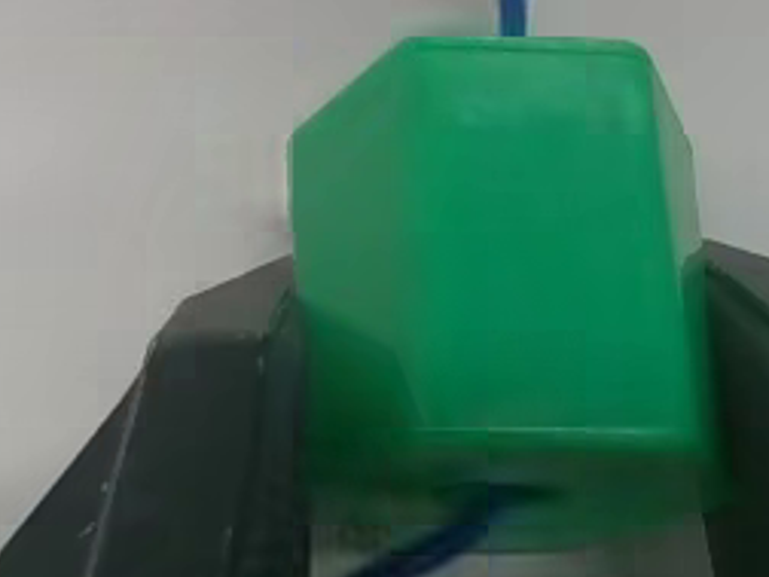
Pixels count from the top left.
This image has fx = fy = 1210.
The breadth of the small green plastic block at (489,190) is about 28 mm.
